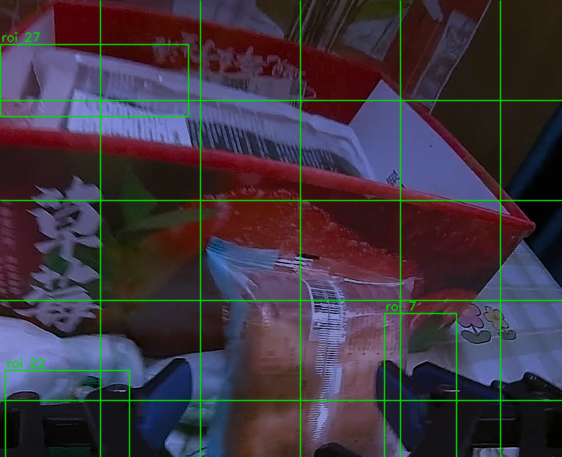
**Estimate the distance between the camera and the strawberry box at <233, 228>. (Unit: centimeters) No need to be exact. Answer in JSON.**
{"estimate_cm": 17}

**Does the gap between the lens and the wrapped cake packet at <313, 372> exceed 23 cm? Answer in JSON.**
{"estimate": false}

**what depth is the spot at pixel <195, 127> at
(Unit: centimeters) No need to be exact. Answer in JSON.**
{"estimate_cm": 25}

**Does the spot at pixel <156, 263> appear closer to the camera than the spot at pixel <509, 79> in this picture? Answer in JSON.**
{"estimate": true}

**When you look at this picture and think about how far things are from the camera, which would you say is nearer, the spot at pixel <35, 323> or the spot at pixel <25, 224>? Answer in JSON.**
{"estimate": "spot at pixel <25, 224>"}

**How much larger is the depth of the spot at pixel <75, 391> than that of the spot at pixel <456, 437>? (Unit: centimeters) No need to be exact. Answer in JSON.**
{"estimate_cm": 8}

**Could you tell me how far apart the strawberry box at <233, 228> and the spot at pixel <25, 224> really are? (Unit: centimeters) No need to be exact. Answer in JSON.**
{"estimate_cm": 8}

